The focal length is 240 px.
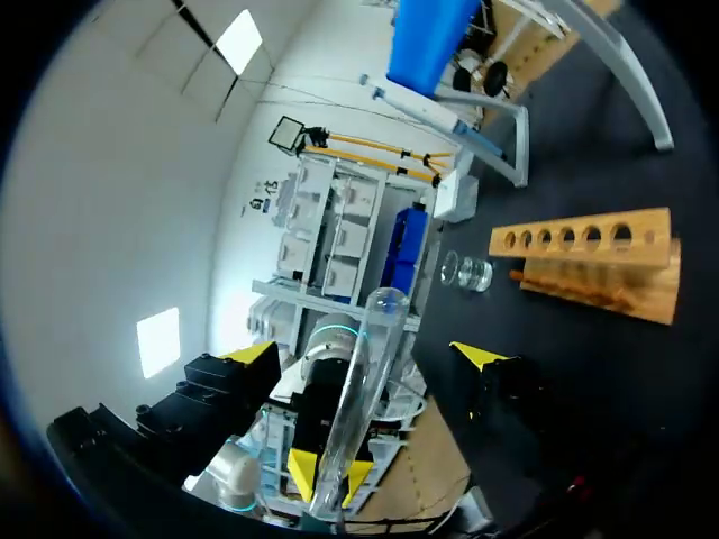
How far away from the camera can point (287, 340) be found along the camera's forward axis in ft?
6.304

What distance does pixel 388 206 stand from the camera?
235.5 cm

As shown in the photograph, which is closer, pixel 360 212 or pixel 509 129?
pixel 509 129

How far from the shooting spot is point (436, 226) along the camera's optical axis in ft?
7.160

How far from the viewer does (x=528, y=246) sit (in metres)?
0.203

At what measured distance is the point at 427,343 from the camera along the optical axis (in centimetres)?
63.2

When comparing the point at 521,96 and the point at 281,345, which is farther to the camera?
the point at 281,345

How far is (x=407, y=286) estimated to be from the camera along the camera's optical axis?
71.74 inches

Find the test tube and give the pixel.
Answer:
[357,393]

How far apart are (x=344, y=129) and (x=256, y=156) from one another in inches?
39.97

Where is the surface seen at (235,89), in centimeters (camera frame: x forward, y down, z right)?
(168.5, -178.7, -133.3)

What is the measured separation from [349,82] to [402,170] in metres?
1.578

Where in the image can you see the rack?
(590,264)

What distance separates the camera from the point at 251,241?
7.685ft

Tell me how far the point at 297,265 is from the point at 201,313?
158.8 centimetres

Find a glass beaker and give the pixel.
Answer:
(466, 273)

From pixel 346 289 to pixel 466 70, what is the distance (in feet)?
6.609

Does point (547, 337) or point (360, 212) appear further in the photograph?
point (360, 212)

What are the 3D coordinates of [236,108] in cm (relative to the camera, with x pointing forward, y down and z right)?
(186.5, -164.5, -136.7)

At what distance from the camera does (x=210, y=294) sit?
2382 mm
